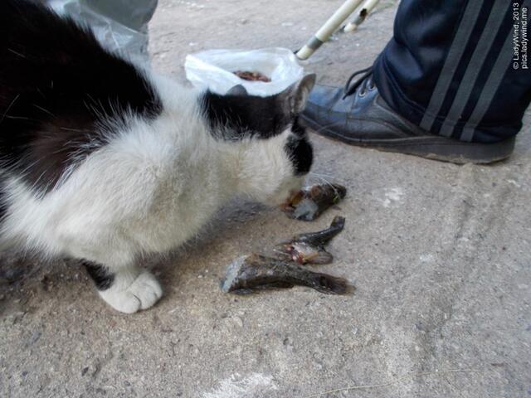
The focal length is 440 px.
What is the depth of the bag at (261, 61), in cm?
70.0
